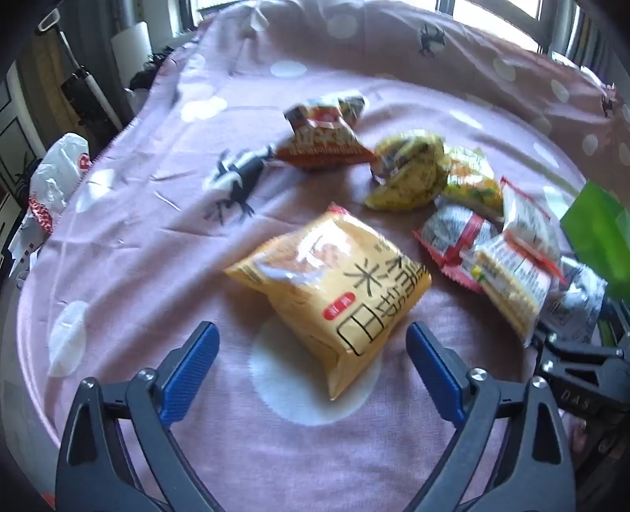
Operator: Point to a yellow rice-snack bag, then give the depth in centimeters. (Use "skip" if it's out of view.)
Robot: x=335, y=291, 10.4 cm
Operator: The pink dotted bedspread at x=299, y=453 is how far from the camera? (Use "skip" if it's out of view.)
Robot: roughly 8.4 cm
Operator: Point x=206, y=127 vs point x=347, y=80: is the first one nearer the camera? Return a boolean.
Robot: true
